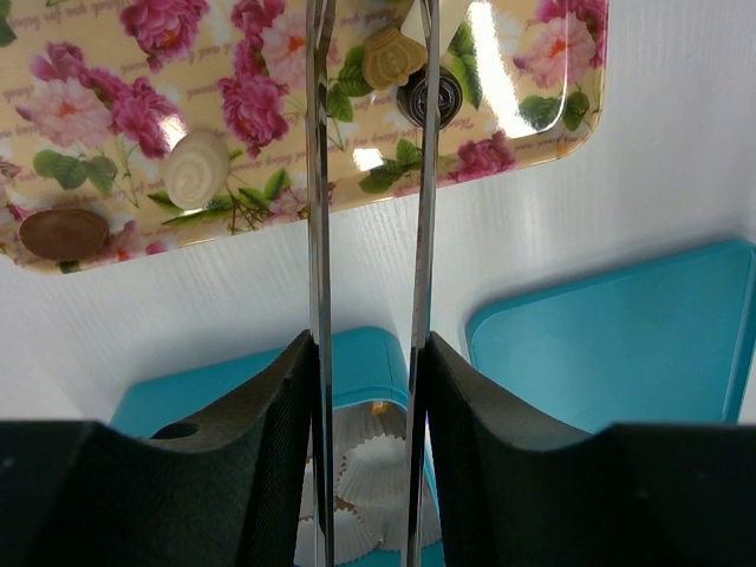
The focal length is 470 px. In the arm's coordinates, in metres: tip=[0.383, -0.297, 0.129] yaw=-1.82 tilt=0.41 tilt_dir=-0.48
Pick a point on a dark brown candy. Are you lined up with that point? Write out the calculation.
Dark brown candy: pixel (62, 235)
Going straight down, the gripper lands at: (350, 223)
Offset right in the image ≈ -0.137 m
Offset up in the image ≈ 0.006 m, ignoring height (the point only appears below the landing spot because of the viewpoint)
Image right, in the arm's axes = (cos(yaw), sin(yaw)) = (cos(-1.82), sin(-1.82)) = (-0.247, -0.969)
Image up, in the arm's axes = (-sin(yaw), cos(yaw)) = (0.969, -0.247)
Move = offset right · image right + offset up · image up = -0.137 · (-0.247, -0.969) + 0.006 · (0.969, -0.247) = (0.040, 0.131) m
Target = tip + move = (0.383, -0.297) + (0.040, 0.131) = (0.423, -0.166) m
Distance to move = √(0.040² + 0.131²) = 0.137 m
Lined up (within 0.02 m)? 0.137 ≥ 0.02, so no
